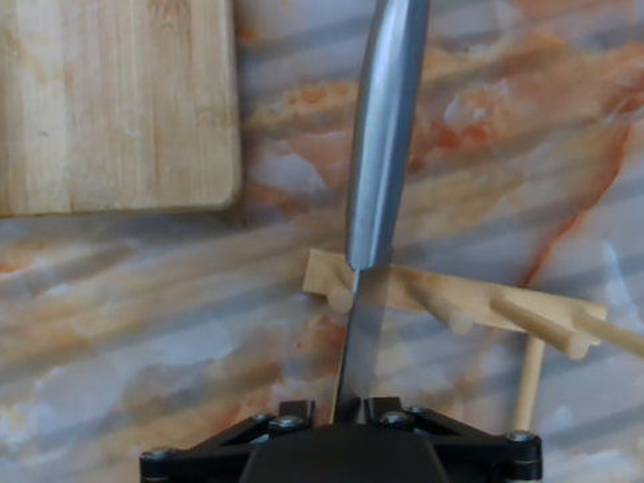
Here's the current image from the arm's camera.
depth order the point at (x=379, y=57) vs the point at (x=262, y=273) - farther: The point at (x=262, y=273)
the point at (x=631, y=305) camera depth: 32.5 centimeters
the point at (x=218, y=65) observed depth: 29.6 centimeters
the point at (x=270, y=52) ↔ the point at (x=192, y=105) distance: 5.0 centimeters
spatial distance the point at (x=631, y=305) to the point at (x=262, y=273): 20.1 centimeters
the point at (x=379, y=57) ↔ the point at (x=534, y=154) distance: 13.6 centimeters
